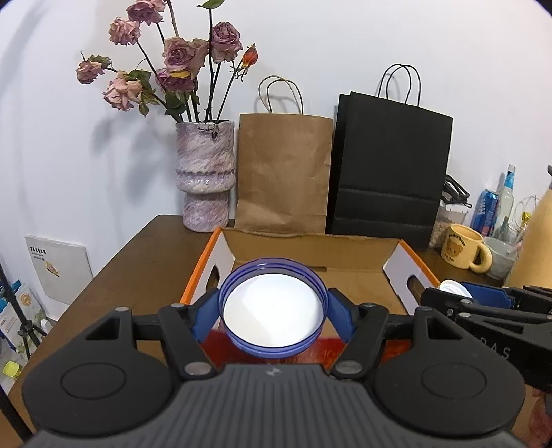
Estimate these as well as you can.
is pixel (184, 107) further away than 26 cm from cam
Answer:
yes
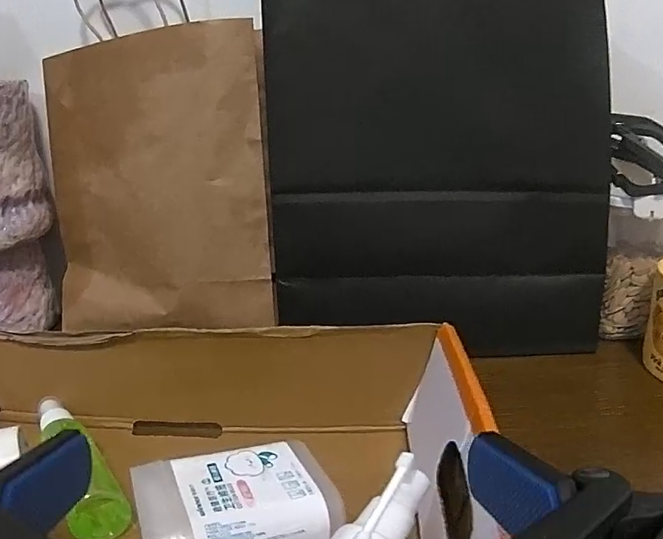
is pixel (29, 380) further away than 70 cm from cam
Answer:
no
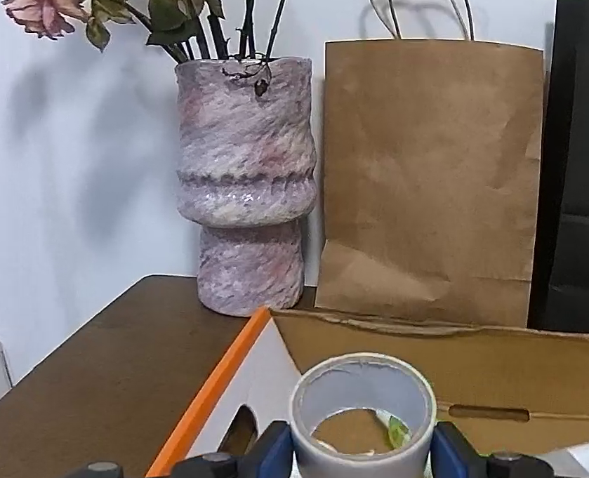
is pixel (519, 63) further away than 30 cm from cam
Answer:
yes
